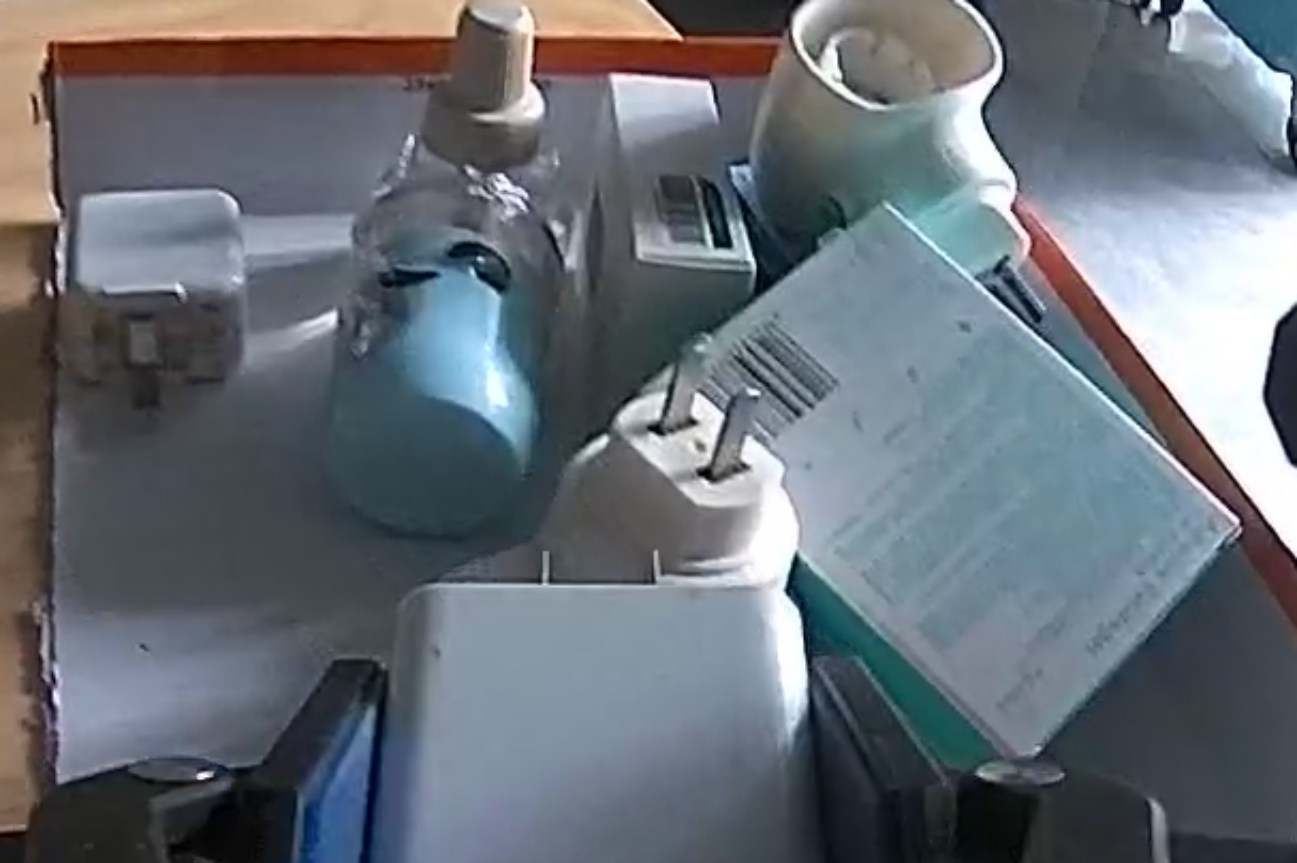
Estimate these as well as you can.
If the round white plug were pushed straight toward the light blue bottle at x=439, y=404, which way would it move from the camera's view, right or left? left
In a horizontally flipped copy of this photo, is the light blue bottle at x=439, y=404 to the left or right of the round white plug? right
Is the teal printed box at x=994, y=479 neither right of the centre nor in the exact middle of the photo? no
Starting from the middle of the photo, should the arm slide right or left to touch the pale cup-shaped holder at x=877, y=116? right
